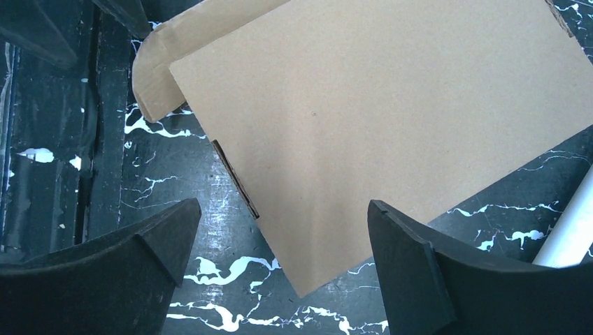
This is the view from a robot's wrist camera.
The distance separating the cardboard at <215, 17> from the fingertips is 16.1 centimeters.
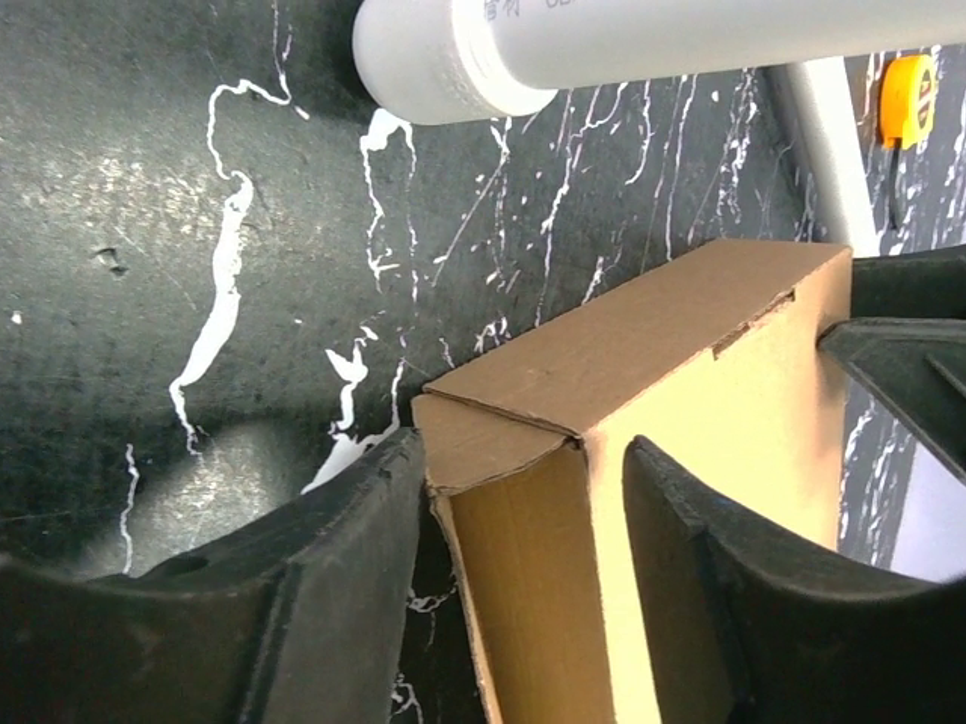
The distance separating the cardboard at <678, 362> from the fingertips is 5.8 centimeters.
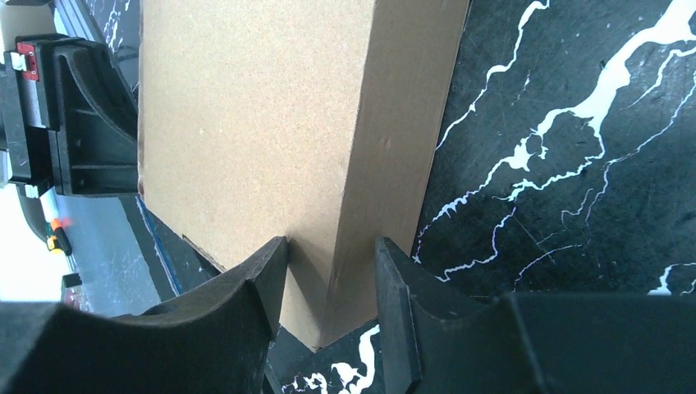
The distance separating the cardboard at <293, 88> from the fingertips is 6.3 centimeters.
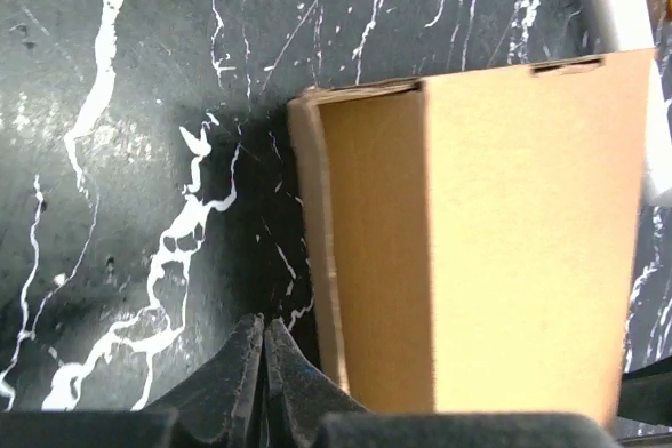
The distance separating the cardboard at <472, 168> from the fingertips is 8.8 centimeters.
